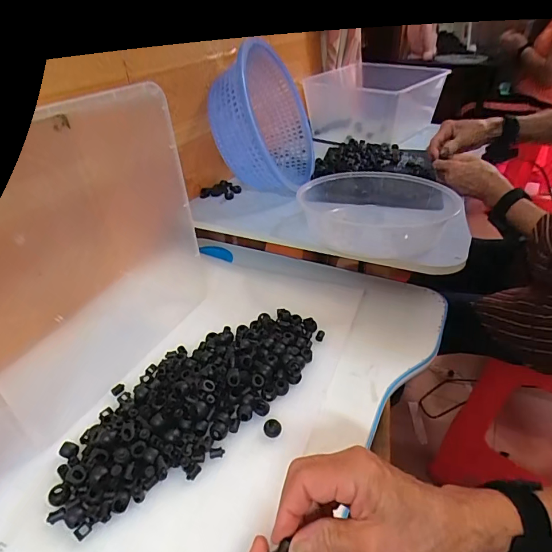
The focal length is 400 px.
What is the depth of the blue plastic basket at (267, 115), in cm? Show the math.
Opposite edges: (244, 40), (294, 193)
Physical size ≈ 31.9 cm
Size in the image = √((294 − 244)² + (193 − 40)²) = 161 px
Depth = focal length × physical size ÷ size in the image = 400 × 31.9 ÷ 161 = 79.3 cm
